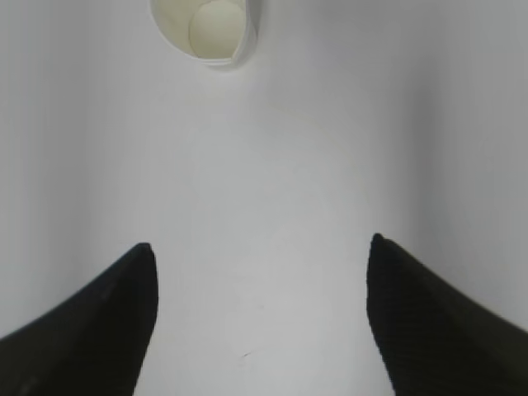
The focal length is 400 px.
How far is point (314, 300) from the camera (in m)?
0.362
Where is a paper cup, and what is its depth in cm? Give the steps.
Location: (213, 32)
Edge pixels: (162, 33), (255, 33)
Apparent span = 255 − 162 = 93 px
Real span ≈ 8.3 cm
Depth = focal length × real span / apparent span = 400 × 8.3 / 93 = 35.7 cm
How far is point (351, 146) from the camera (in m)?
0.348
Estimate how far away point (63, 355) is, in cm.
6.9
